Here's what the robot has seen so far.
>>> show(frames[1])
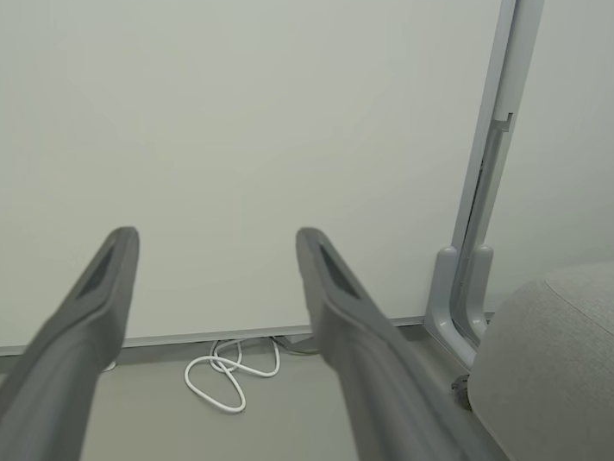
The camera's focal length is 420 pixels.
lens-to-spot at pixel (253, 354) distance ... 89.2 centimeters
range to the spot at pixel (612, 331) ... 50.2 centimeters
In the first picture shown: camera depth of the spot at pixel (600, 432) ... 47.5 centimeters
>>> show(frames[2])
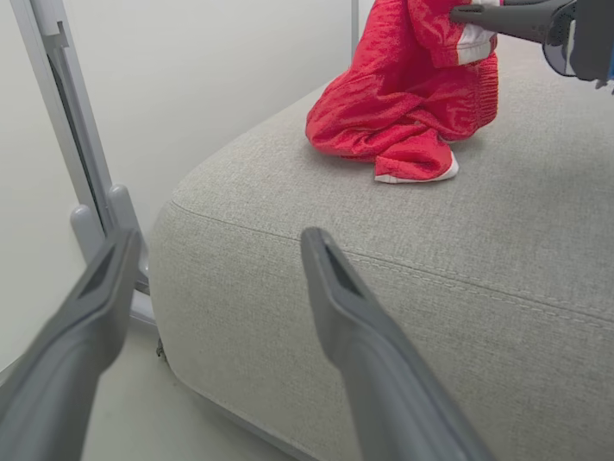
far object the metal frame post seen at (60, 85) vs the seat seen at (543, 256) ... the metal frame post
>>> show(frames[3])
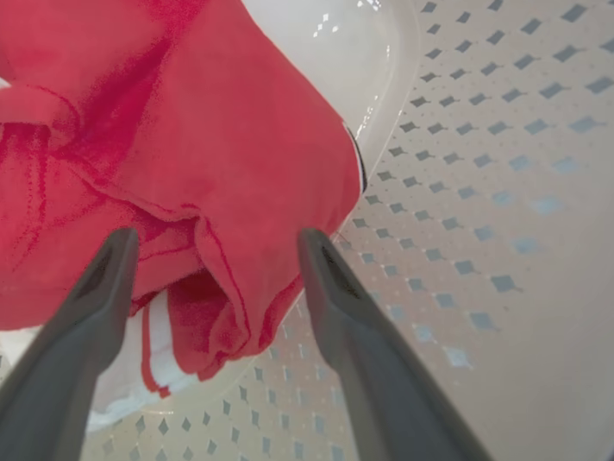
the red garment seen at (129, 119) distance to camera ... 13.9 centimeters
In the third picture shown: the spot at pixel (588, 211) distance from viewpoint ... 11.6 centimeters
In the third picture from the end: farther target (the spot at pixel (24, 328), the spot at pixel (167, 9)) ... the spot at pixel (24, 328)
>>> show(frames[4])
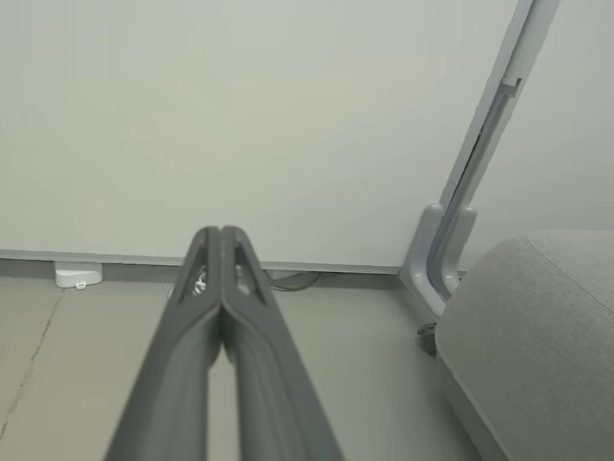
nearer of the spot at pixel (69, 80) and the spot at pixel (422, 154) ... the spot at pixel (69, 80)
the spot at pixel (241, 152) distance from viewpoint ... 74.3 centimeters
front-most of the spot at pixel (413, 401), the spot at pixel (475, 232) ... the spot at pixel (413, 401)
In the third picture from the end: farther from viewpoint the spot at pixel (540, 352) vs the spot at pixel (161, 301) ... the spot at pixel (161, 301)
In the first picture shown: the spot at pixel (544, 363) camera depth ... 54.9 centimeters
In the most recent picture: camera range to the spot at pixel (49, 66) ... 58.1 centimeters
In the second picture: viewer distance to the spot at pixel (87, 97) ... 57.6 centimeters
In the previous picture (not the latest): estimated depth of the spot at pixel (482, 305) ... 12.9 centimeters
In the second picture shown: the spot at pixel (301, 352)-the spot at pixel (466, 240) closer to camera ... the spot at pixel (466, 240)
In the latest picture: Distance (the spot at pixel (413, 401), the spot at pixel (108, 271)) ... 63.8 centimeters
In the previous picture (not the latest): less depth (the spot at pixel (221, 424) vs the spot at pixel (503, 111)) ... the spot at pixel (503, 111)
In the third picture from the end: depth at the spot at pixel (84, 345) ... 6.9 centimeters
